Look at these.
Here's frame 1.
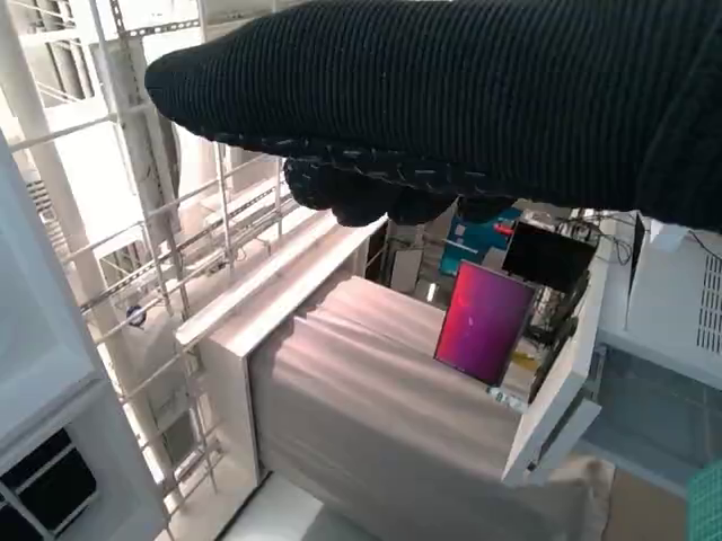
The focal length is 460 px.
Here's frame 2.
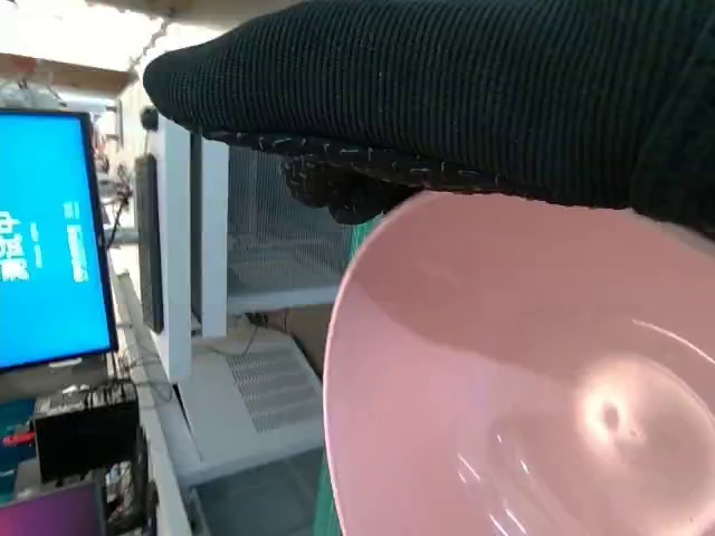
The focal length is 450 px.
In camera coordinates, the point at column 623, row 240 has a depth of 115 mm.
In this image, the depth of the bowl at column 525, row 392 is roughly 171 mm.
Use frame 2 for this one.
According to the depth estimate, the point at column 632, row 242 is 114 mm from the camera.
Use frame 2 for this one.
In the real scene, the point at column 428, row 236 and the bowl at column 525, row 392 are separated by 80 mm, point to point.
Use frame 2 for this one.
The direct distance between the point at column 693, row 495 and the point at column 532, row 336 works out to 63 mm.
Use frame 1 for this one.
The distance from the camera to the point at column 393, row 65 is 67 mm.
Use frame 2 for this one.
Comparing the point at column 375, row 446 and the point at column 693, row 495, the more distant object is the point at column 375, row 446.
